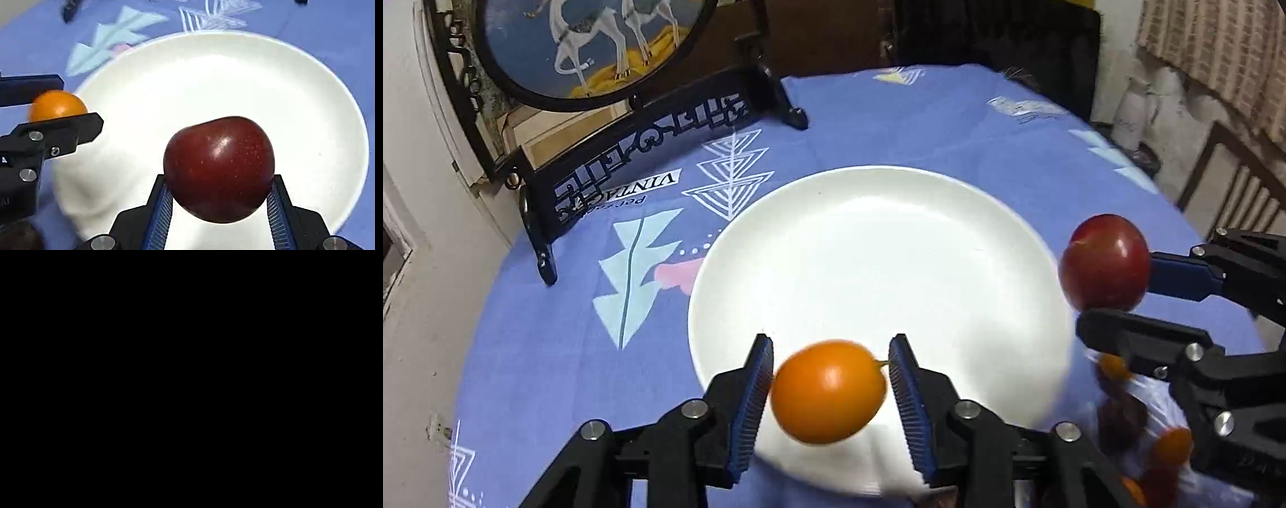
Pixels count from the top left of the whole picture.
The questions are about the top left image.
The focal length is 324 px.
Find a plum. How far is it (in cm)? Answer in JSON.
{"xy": [219, 162], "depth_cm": 10.0}
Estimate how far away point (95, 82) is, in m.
0.294
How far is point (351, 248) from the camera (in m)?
0.073
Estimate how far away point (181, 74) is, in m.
0.331
